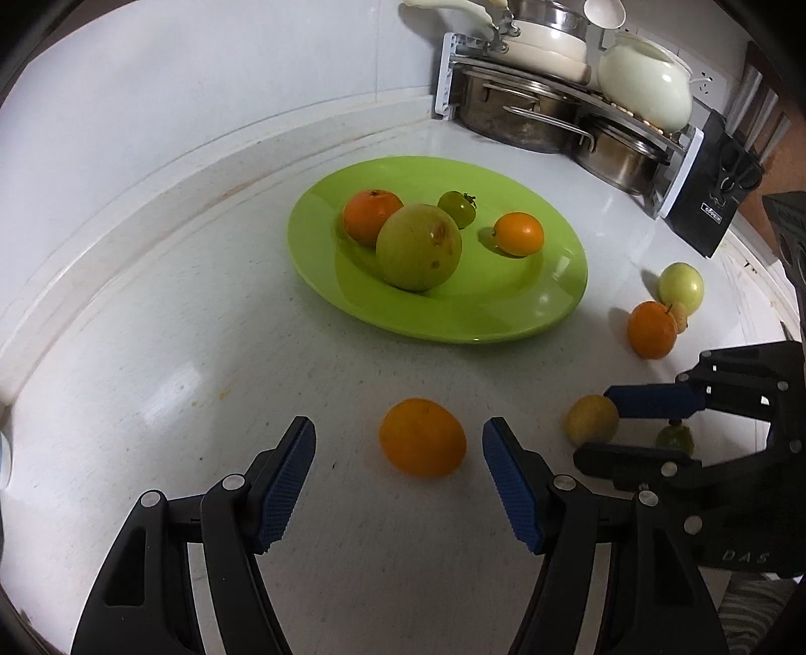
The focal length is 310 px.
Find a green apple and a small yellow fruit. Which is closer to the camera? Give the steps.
Green apple: pixel (418, 249), depth ≈ 14.9 cm
Small yellow fruit: pixel (592, 419), depth ≈ 12.4 cm
Compare the depths: 12.4 < 14.9
Closer to the camera: small yellow fruit
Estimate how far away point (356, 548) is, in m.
0.108
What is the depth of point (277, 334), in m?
0.166
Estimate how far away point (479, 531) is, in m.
0.114
